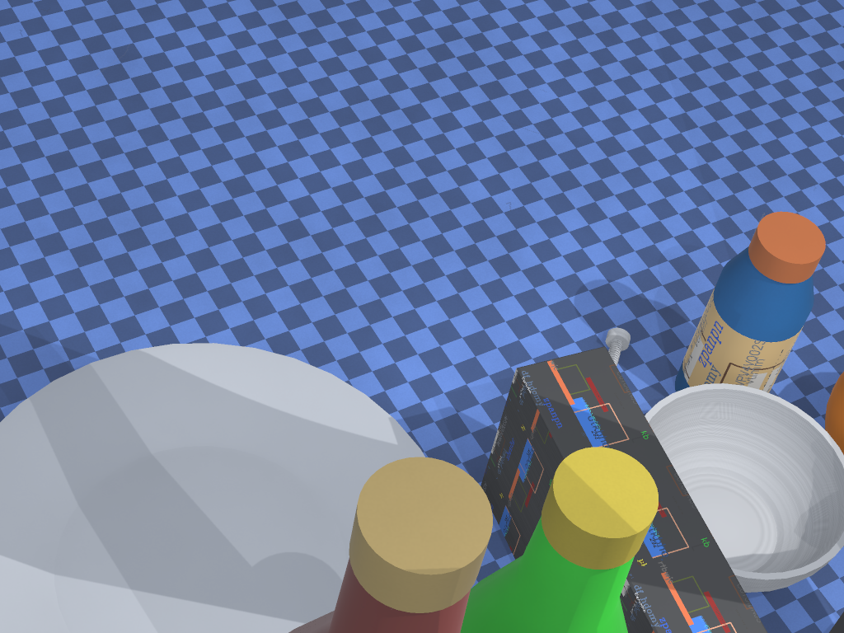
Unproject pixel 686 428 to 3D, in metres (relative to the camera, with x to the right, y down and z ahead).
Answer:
(0.120, 0.051, 0.726)

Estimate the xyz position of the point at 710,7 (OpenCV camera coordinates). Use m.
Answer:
(0.173, -0.185, 0.956)

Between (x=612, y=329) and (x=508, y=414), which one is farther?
(x=612, y=329)

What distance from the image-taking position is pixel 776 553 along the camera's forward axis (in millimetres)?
710

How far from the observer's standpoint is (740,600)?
1.943ft

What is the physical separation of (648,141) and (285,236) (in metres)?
0.215

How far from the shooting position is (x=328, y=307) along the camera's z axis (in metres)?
0.771

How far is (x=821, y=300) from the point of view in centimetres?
81.8

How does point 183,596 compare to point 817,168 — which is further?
point 817,168

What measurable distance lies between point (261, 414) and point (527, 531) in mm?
131

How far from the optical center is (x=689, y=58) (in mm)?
924

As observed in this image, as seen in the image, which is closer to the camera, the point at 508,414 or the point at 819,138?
the point at 508,414

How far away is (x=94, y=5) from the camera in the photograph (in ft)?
2.896

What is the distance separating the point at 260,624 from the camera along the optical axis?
25.79 inches

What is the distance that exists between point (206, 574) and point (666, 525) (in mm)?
194

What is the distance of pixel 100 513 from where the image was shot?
0.678 m

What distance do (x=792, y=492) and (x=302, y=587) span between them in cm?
22.7
